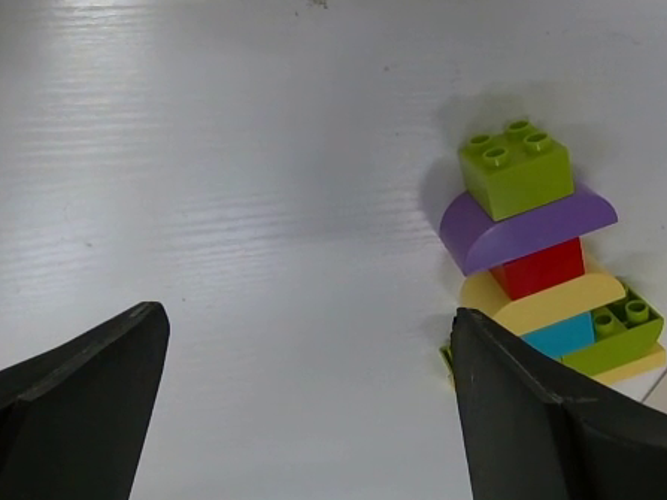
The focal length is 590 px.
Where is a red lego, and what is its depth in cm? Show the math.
Location: (552, 266)
Endpoints: (502, 284), (582, 255)
Apparent size = sqrt((582 - 502)^2 + (284 - 255)^2) = 85 px
Real size: about 3.4 cm
Depth = focal length * real size / apparent size = 590 * 3.4 / 85 = 23.6 cm
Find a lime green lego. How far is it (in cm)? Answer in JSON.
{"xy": [515, 172], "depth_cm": 21.1}
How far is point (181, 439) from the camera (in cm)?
29.4
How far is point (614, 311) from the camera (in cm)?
27.1
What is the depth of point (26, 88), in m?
0.20
